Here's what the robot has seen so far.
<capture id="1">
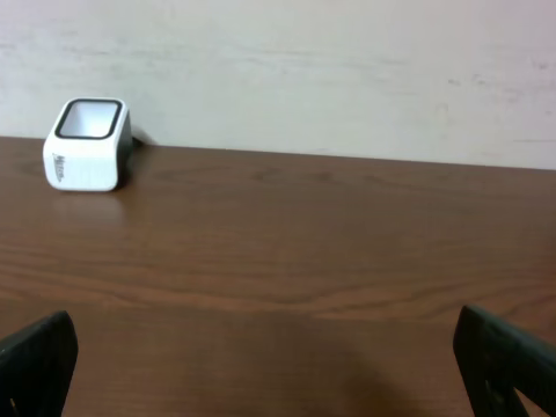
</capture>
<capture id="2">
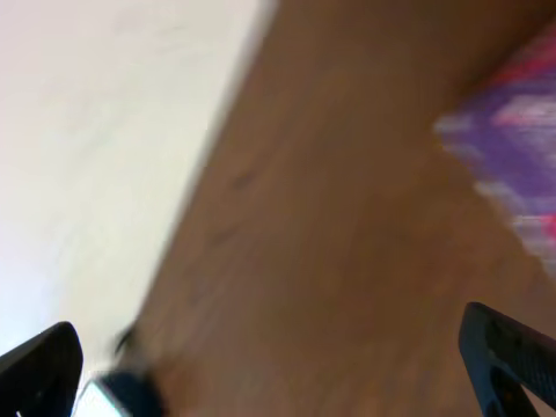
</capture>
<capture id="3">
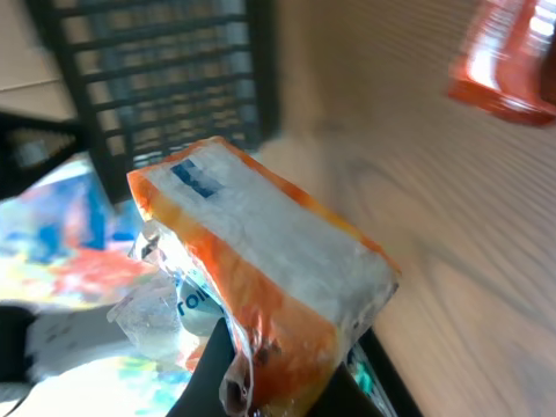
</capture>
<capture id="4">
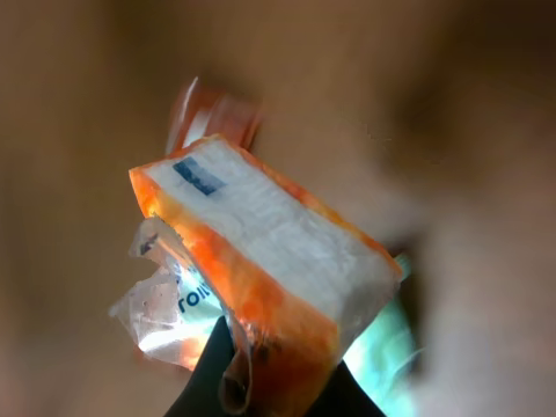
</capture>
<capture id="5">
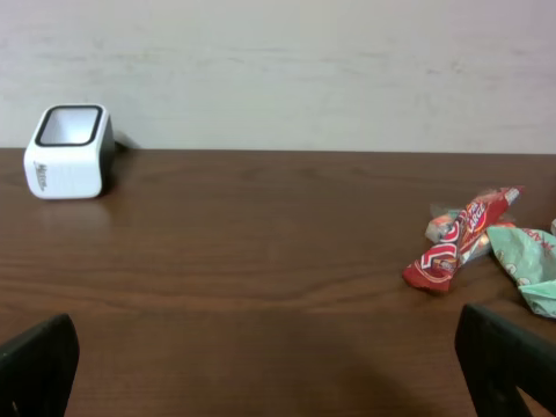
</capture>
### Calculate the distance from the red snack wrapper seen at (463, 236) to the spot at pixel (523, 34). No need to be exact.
about 37 cm

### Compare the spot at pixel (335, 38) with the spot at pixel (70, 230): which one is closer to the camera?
the spot at pixel (70, 230)

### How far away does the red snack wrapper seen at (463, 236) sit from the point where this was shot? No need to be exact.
about 37 cm

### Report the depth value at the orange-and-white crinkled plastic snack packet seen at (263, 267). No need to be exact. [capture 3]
about 8 cm

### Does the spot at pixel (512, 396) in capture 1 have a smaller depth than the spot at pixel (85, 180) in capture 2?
yes

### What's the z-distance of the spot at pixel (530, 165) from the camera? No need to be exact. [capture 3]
about 17 cm

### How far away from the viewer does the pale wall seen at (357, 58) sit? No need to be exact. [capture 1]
about 54 cm

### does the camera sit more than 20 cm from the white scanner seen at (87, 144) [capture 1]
yes

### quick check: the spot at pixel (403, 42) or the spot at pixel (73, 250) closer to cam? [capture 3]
the spot at pixel (403, 42)

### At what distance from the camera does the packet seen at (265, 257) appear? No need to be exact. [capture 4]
about 8 cm

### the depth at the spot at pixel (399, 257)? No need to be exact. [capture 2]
about 29 cm

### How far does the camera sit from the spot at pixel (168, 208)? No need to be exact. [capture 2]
about 47 cm

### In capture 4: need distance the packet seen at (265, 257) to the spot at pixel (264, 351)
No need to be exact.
about 2 cm

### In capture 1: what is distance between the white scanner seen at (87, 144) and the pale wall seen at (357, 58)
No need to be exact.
about 38 cm

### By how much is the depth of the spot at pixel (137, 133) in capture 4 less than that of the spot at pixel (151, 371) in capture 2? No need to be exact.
31 cm

